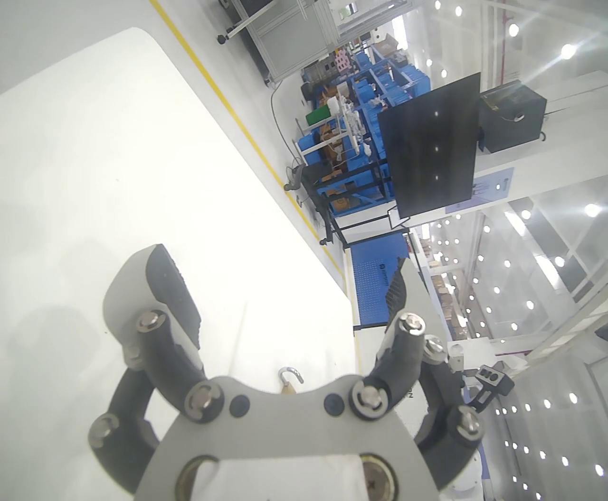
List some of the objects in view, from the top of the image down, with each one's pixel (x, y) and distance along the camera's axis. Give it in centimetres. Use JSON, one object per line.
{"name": "gray metal cabinet", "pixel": [291, 35], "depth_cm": 241.7}
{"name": "blue storage bin", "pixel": [363, 60], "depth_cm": 443.1}
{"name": "blue storage bin", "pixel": [422, 86], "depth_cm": 322.1}
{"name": "blue storage bin", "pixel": [366, 92], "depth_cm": 363.2}
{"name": "blue storage bin", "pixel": [399, 96], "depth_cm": 317.0}
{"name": "black box", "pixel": [512, 114], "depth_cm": 206.6}
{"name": "large black screen", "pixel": [430, 139], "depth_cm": 222.4}
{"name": "blue storage bin", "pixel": [305, 142], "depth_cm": 330.7}
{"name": "blue storage bin", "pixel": [355, 161], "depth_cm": 310.1}
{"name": "blue poster", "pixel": [495, 186], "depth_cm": 277.3}
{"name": "blue pegboard", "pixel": [375, 262], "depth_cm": 391.5}

